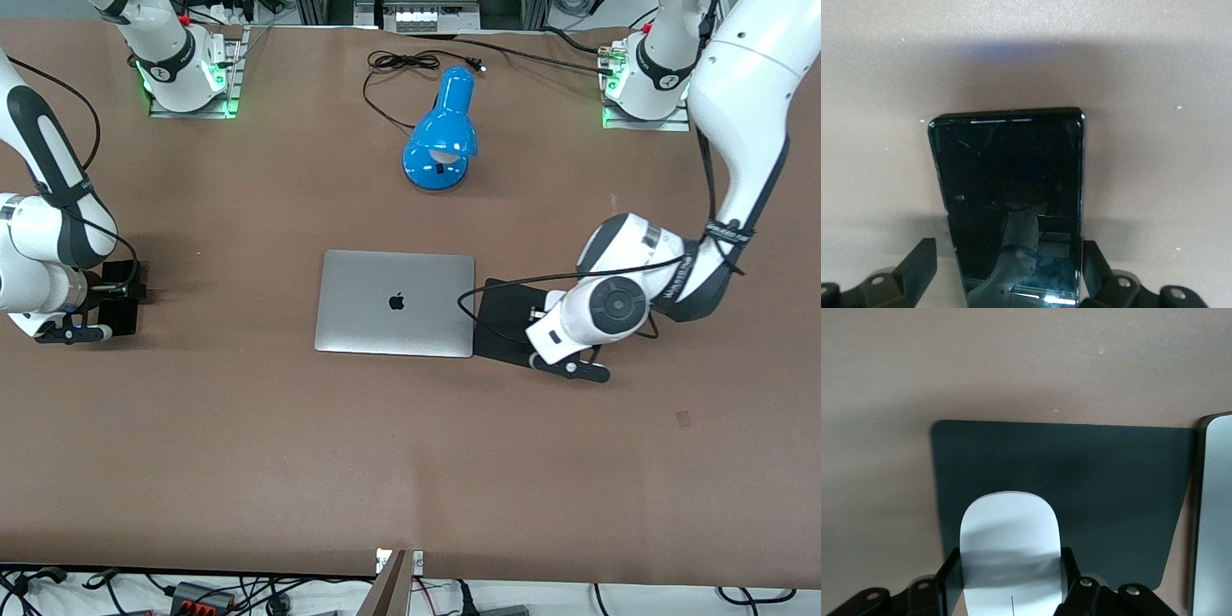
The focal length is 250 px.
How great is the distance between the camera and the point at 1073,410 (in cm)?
18.6

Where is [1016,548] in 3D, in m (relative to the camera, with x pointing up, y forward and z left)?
(-0.048, 0.142, 0.007)

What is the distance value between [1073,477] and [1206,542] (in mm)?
134

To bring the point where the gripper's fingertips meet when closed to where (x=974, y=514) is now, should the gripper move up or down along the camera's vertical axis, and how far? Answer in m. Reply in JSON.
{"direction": "up", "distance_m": 0.034}

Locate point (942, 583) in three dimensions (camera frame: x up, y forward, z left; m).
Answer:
(-0.057, 0.119, 0.042)

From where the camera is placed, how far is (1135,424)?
0.190 m

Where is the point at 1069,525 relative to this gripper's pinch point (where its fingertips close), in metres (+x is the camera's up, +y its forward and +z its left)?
(0.010, 0.052, -0.046)

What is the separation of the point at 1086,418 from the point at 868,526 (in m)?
0.207

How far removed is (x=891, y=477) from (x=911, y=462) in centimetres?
2.3

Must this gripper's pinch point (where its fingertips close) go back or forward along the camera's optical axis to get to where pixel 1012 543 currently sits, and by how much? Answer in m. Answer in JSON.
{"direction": "back", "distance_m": 0.022}

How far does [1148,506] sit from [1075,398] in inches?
4.47

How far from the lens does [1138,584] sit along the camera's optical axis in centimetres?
10.6

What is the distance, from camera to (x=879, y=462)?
0.649 feet

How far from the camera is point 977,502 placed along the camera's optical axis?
0.139m

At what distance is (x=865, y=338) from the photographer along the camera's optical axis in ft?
0.553

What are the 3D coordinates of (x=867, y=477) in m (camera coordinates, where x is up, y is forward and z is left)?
(-0.011, 0.202, 0.132)

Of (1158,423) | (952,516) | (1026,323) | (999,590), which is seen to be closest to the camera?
(999,590)

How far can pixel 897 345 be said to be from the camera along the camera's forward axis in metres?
0.170

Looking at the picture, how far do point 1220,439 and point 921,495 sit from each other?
23.9 cm

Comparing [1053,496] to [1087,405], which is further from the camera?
[1053,496]

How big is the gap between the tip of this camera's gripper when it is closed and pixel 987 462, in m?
0.075

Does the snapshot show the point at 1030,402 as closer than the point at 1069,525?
Yes

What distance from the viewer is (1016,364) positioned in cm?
17.5

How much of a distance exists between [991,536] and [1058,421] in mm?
98

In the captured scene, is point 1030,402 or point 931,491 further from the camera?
point 931,491

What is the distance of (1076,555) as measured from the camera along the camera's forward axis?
0.748ft

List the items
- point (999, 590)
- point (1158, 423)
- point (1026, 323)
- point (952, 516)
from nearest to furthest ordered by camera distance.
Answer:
1. point (999, 590)
2. point (1026, 323)
3. point (1158, 423)
4. point (952, 516)
